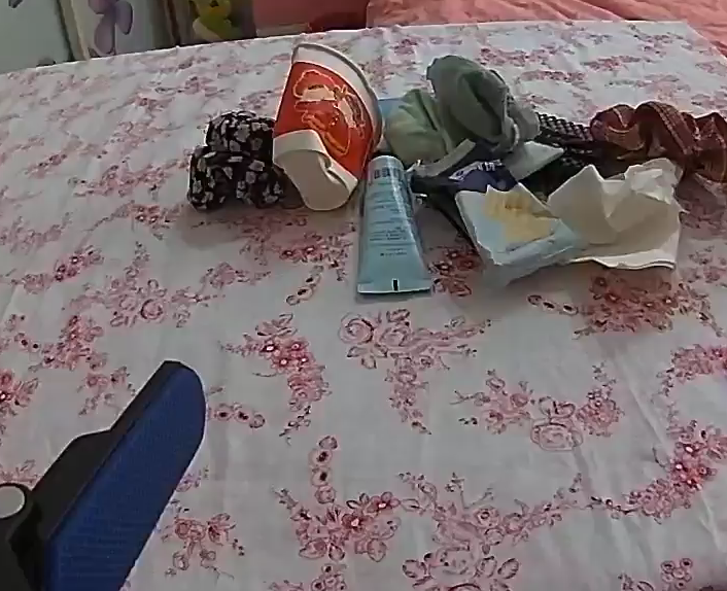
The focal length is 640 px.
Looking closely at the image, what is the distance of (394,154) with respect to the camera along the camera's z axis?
413 millimetres

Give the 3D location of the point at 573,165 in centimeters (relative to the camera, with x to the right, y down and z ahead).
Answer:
(13.0, -8.0, 37.6)

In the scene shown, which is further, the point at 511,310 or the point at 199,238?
the point at 199,238

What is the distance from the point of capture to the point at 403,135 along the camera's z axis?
403 mm

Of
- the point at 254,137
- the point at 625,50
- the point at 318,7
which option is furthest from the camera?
the point at 318,7

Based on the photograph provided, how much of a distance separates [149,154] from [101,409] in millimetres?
248

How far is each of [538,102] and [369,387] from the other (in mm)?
300

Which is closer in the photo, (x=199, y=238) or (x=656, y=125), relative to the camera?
(x=656, y=125)

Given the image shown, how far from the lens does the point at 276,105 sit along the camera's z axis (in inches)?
20.16

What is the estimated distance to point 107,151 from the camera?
48.5cm

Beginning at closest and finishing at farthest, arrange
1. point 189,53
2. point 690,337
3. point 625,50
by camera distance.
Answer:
point 690,337 < point 625,50 < point 189,53

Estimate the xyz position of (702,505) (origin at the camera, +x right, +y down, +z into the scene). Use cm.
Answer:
(12.9, 8.9, 21.7)

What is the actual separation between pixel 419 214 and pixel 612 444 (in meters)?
0.186

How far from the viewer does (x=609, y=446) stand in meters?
0.246

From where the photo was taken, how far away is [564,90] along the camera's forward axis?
486 millimetres

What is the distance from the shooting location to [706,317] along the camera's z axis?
0.941 feet

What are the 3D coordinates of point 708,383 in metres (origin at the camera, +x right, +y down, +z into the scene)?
(0.155, 0.046, 0.259)

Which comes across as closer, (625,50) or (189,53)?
(625,50)

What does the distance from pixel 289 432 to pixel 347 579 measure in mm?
73

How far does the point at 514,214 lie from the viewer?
1.102 feet

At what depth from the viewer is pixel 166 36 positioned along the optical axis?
2392mm

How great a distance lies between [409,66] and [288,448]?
1.301 feet

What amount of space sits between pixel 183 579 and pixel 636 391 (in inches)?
8.11
